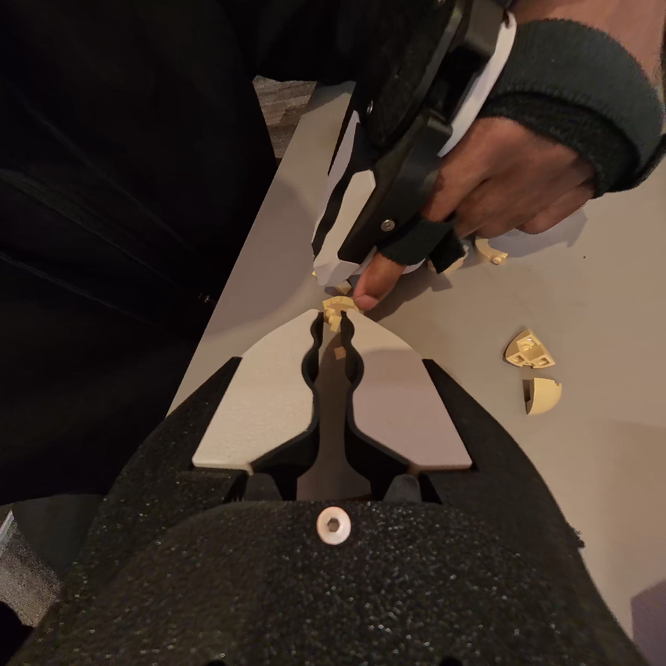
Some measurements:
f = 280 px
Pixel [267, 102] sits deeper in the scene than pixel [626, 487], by 73 in.
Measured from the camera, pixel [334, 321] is 5 in away.
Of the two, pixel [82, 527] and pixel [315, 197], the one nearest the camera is pixel [315, 197].
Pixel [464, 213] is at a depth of 5 in.
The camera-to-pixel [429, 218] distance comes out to 5 in.
